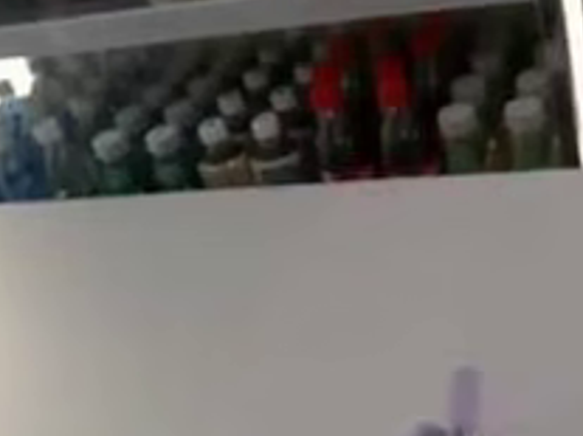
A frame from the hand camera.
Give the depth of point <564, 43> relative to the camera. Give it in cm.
74 cm
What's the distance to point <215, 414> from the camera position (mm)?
290 mm
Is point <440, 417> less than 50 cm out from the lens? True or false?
true
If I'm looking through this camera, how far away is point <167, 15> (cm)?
100 cm
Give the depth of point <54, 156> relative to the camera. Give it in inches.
47 in
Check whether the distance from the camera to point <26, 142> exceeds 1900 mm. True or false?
false
